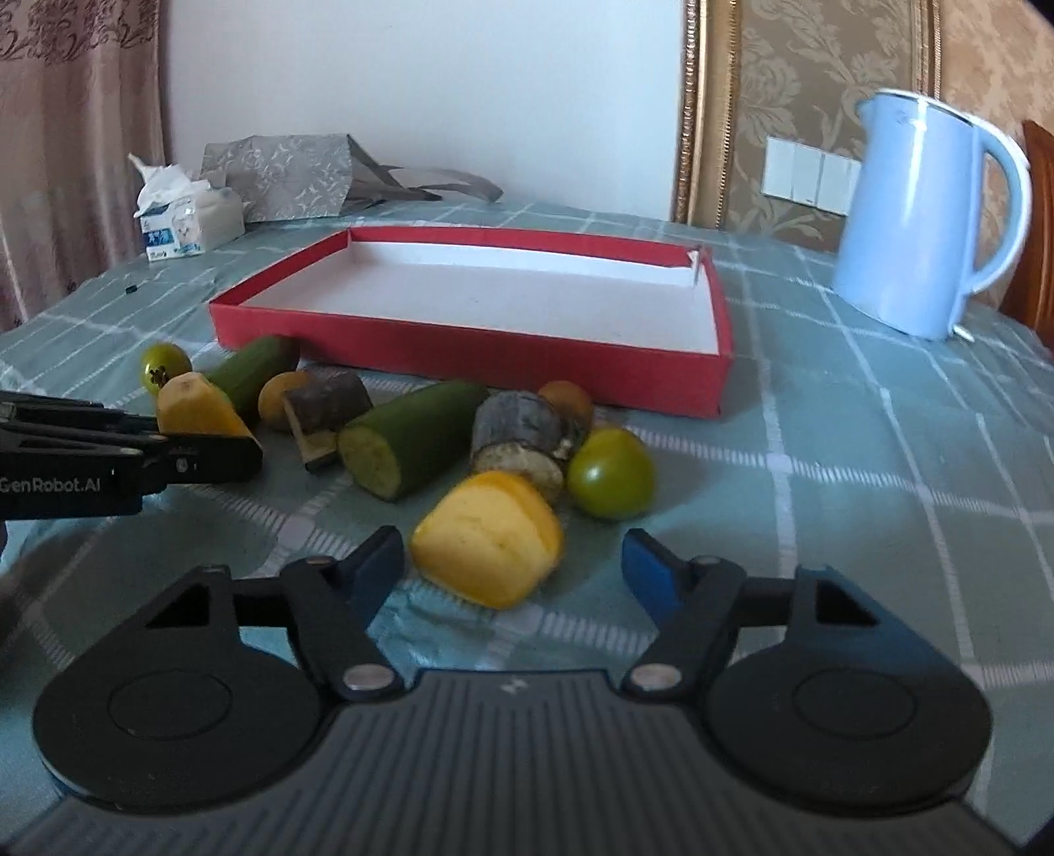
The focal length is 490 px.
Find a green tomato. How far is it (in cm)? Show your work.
Location: (612, 471)
Opposite edges: (610, 427), (610, 519)
Apparent size = 519 - 427 = 92 px
Actual size: about 3.3 cm
Distance = focal length * actual size / apparent size = 490 * 3.3 / 92 = 17.6 cm
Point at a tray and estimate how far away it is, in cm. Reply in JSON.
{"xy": [627, 319], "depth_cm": 31.6}
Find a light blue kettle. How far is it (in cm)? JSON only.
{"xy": [906, 268], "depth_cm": 33.1}
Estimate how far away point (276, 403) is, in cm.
20.8
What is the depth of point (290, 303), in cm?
34.5
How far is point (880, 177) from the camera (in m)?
0.33
